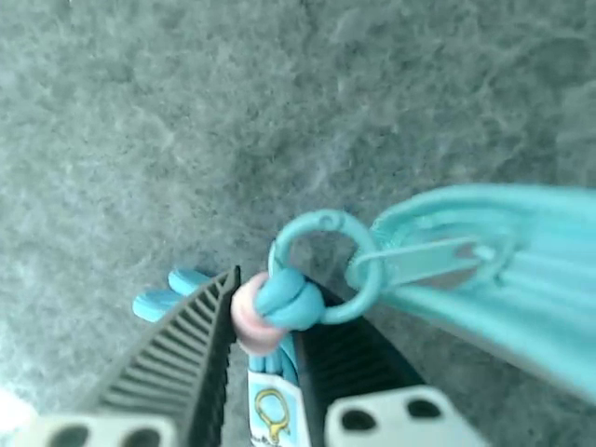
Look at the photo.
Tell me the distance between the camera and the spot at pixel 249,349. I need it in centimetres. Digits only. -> 11
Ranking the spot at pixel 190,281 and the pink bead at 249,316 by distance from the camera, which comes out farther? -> spot at pixel 190,281
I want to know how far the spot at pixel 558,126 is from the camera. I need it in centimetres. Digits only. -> 13
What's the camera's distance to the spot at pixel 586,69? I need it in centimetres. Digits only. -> 13
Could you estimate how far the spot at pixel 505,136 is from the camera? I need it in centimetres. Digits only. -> 13
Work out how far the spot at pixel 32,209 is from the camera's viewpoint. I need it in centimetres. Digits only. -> 14
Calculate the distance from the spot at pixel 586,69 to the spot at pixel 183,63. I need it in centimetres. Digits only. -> 13
